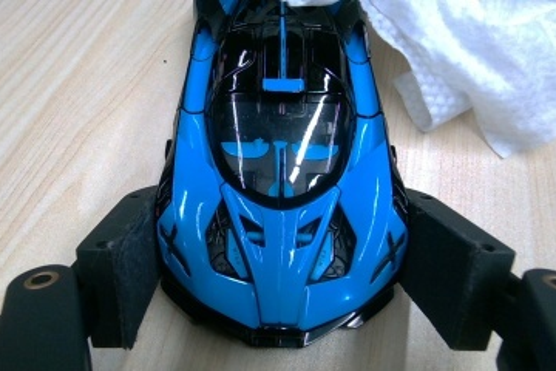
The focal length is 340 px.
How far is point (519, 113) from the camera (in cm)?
11.4
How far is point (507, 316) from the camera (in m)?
0.061
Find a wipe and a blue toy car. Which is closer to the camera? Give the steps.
Wipe: pixel (487, 50), depth ≈ 11.0 cm
Blue toy car: pixel (280, 204), depth ≈ 7.9 cm
Compare the depths: 7.9 < 11.0
Closer: blue toy car
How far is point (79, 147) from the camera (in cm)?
12.8
